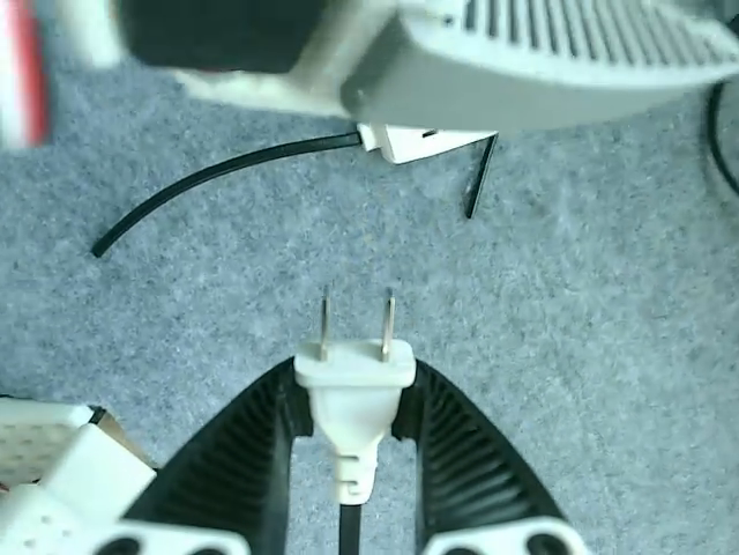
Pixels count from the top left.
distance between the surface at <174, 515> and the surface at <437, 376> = 6.1 centimeters
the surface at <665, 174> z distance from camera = 25.3 centimeters
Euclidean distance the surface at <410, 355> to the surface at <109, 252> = 16.0 centimeters
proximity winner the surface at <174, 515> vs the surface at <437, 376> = The surface at <174, 515>
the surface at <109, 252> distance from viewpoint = 22.2 centimeters
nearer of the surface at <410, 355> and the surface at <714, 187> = The surface at <410, 355>
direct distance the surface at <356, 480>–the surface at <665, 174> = 21.9 centimeters
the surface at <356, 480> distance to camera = 11.7 centimeters
